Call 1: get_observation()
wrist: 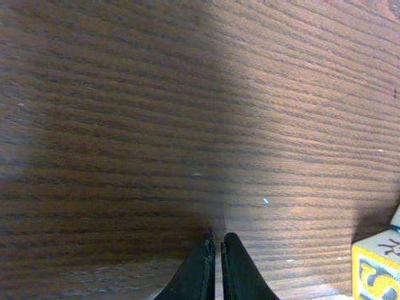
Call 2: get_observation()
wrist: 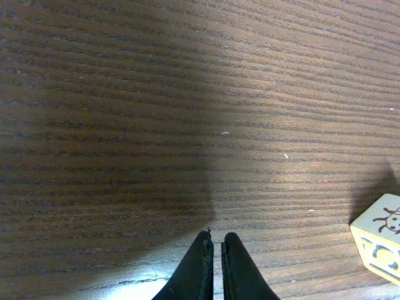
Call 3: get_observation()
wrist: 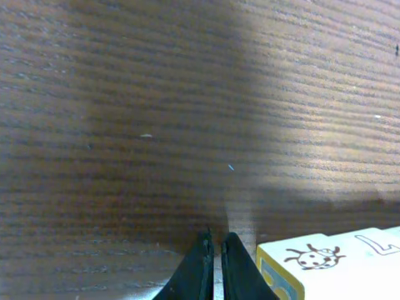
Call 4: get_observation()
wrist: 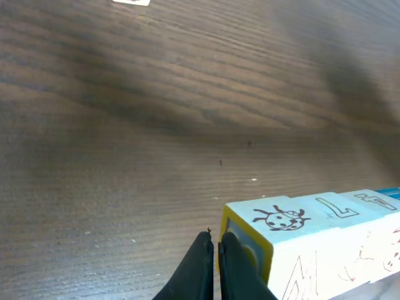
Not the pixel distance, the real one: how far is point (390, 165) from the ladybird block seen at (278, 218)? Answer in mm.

348

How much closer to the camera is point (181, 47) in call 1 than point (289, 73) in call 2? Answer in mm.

24

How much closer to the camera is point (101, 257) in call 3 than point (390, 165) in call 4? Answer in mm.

268

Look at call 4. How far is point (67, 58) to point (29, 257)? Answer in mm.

137

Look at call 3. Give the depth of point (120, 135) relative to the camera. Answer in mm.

86

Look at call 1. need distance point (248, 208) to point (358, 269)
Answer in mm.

72

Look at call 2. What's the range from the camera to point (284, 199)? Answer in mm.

120

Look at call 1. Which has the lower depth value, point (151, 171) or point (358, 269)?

point (151, 171)

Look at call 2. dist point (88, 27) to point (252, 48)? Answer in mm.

61

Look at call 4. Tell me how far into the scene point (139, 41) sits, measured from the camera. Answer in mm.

232

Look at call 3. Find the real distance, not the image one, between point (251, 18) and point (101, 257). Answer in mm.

95

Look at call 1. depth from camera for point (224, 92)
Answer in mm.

100

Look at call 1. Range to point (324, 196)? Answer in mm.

122

